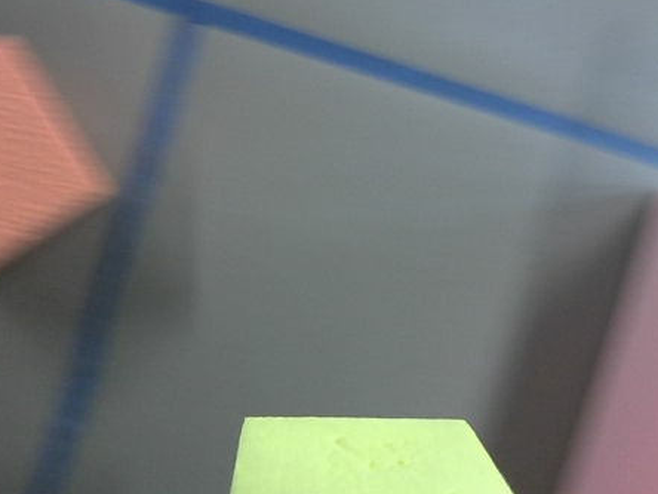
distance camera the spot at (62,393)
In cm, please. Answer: Around 29.8 centimeters.
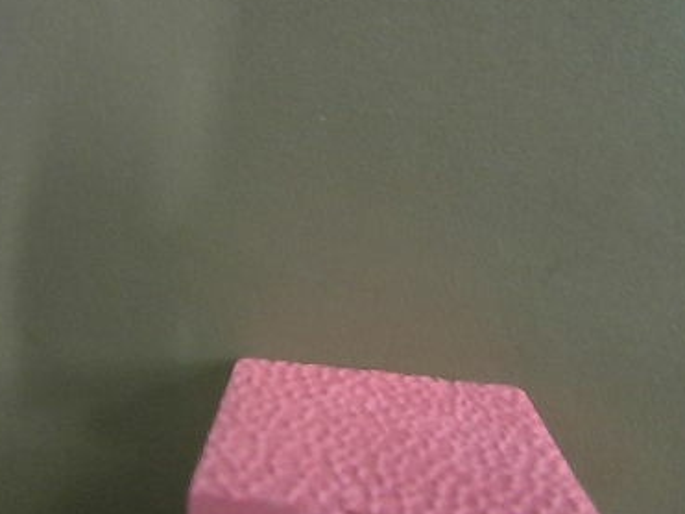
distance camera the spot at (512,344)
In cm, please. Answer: Around 18.4 centimeters.
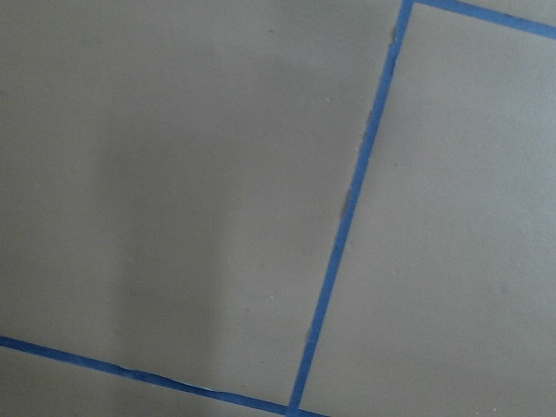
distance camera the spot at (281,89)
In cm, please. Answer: Around 35.7 centimeters.
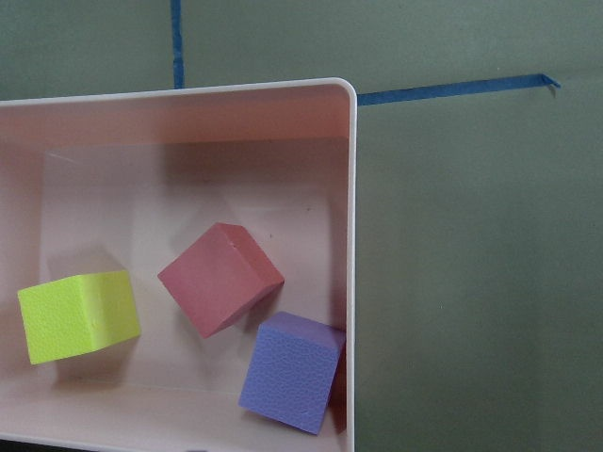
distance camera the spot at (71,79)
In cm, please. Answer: Around 42.6 centimeters.
